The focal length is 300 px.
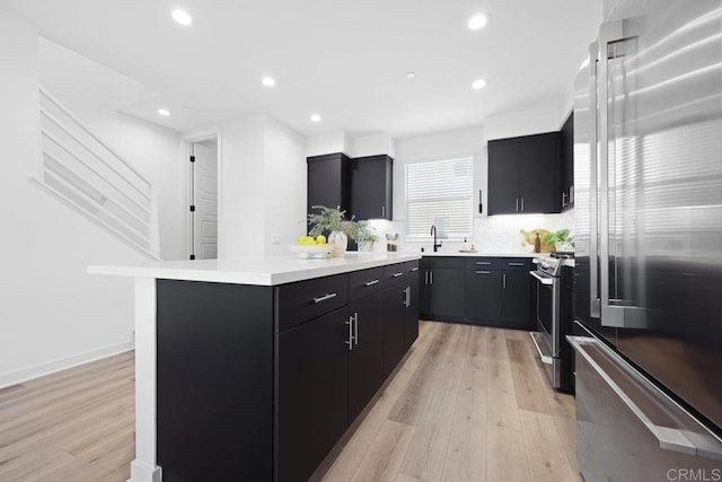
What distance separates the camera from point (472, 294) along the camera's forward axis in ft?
13.1

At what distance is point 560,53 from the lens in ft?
9.46

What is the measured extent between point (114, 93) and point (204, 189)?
5.82 ft

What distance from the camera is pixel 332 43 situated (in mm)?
2752

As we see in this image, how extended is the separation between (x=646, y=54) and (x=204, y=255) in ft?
18.9

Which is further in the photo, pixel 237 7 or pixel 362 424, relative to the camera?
pixel 237 7

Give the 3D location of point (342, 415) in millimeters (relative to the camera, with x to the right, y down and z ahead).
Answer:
(-91, 859, 1470)

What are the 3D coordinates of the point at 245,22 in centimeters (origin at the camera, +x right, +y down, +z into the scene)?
(-97, -183, 250)

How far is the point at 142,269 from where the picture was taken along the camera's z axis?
1246 mm

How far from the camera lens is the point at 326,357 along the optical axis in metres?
1.32

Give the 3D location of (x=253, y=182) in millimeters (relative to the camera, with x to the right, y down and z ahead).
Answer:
(-1538, -838, 4270)

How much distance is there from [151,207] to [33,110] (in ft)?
4.42

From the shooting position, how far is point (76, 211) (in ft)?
9.04

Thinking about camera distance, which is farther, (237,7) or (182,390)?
(237,7)

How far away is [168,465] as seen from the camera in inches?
49.1

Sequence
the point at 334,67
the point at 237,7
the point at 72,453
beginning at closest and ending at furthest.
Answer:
the point at 72,453, the point at 237,7, the point at 334,67

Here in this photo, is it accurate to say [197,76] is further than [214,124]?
No

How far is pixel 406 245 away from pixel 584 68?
13.2ft

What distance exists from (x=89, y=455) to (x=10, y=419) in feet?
2.70

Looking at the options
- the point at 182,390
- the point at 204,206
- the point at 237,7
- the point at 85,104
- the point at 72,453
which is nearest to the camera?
the point at 182,390

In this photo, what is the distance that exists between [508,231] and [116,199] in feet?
18.5

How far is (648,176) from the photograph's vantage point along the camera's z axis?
2.51 feet

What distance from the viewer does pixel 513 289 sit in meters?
3.78
